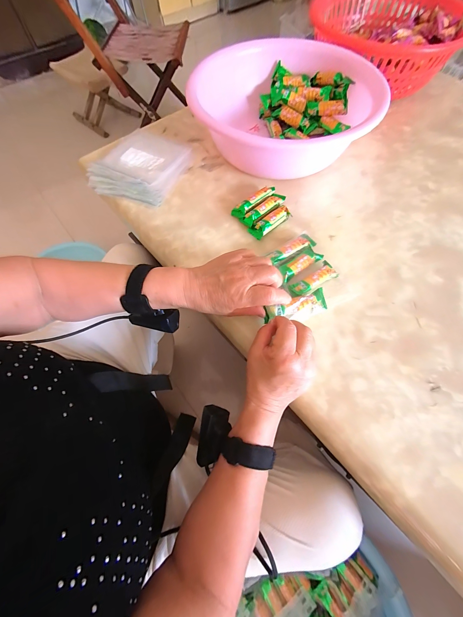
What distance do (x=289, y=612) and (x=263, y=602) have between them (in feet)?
0.16

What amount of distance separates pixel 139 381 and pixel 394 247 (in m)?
0.48

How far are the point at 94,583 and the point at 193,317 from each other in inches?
28.05

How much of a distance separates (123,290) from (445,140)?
0.72 metres

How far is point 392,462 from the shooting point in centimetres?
28.3

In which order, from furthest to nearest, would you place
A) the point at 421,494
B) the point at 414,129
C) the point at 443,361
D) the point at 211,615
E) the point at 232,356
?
the point at 232,356 > the point at 414,129 > the point at 443,361 > the point at 421,494 > the point at 211,615

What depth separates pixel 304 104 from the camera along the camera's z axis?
501 mm

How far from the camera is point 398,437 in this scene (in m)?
0.29

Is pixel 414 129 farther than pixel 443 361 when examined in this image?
Yes

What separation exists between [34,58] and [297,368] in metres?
1.95

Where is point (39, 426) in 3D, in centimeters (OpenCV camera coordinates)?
(-15.5, 9.5, 19.7)

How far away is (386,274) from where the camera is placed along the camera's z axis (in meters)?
0.39

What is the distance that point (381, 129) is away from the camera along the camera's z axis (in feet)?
1.78

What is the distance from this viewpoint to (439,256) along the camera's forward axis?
402 mm

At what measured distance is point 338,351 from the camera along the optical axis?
13.32 inches

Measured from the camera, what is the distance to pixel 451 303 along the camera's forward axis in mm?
367

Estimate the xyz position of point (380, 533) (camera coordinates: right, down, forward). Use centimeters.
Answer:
(39.3, 59.2, 64.5)

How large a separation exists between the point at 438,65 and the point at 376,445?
760 millimetres

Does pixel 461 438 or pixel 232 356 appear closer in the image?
pixel 461 438

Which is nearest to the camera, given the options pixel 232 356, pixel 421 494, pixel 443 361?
pixel 421 494

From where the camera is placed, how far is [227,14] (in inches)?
71.40

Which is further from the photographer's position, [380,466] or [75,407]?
[380,466]

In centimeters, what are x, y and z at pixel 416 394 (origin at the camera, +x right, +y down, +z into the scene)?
(23.8, 11.0, 31.4)
